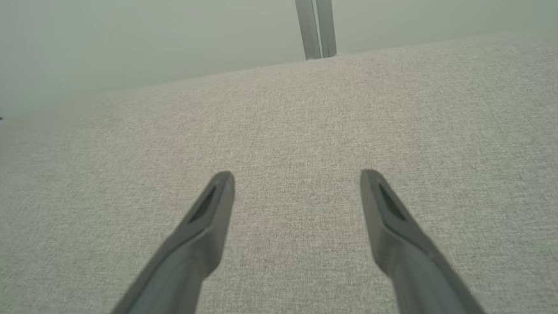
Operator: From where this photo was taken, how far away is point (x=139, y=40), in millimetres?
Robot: 767 mm
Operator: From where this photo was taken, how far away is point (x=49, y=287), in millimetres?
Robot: 234 mm
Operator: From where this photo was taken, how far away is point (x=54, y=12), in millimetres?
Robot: 743 mm
